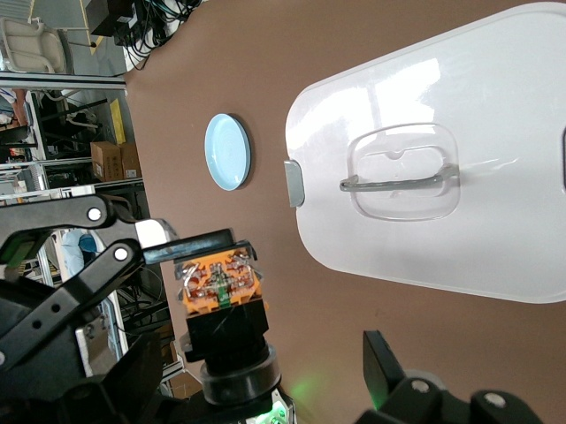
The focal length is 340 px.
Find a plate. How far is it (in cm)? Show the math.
Pixel: (226, 143)
Endpoints: (228, 116), (228, 190)
Apparent size = 190 - 116 = 74 px
True size ~ 18.3 cm
Distance = focal length * true size / apparent size = 340 * 18.3 / 74 = 84.1 cm
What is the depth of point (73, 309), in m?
0.181
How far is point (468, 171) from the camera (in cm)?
30.1
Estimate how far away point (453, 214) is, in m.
0.318
